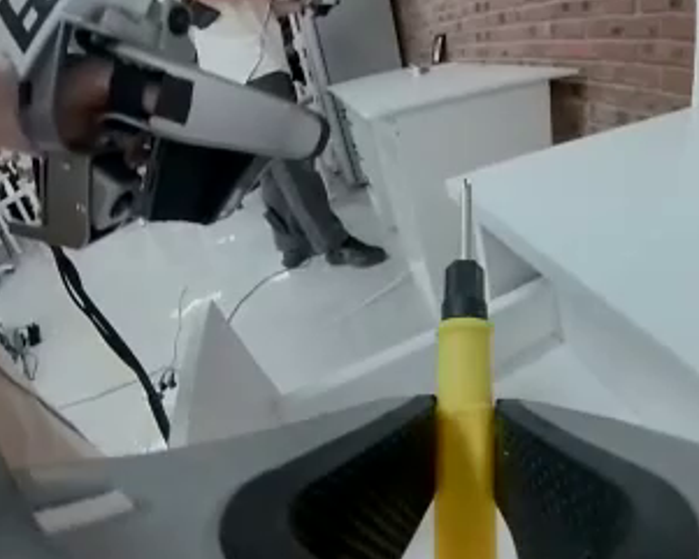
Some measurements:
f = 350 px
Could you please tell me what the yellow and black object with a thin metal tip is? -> A screwdriver.
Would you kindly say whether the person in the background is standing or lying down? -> The person in the background is standing.
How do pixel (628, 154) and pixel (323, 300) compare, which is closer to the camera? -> pixel (628, 154)
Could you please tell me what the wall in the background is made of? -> The wall in the background is made of reddish brick.
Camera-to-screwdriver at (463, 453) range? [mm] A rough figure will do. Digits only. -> 104
